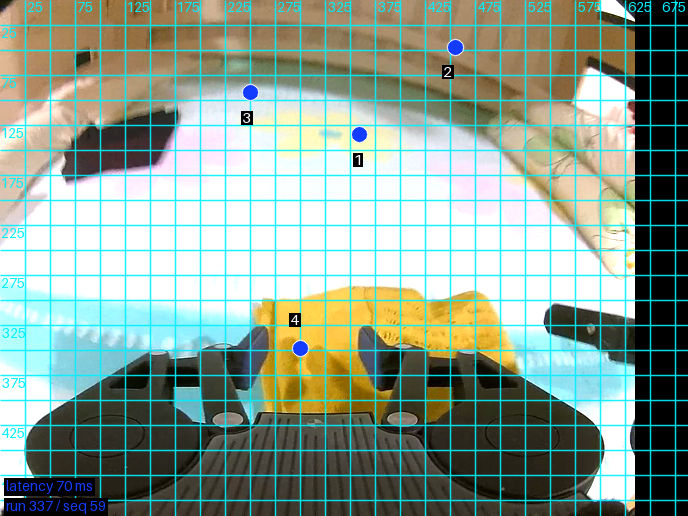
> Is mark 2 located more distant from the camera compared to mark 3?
Yes
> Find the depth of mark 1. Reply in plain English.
The camera sees mark 1 at a depth of 55.9 cm.
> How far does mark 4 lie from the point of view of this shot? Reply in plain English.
Looking through the camera, mark 4 is about 21.4 cm away.
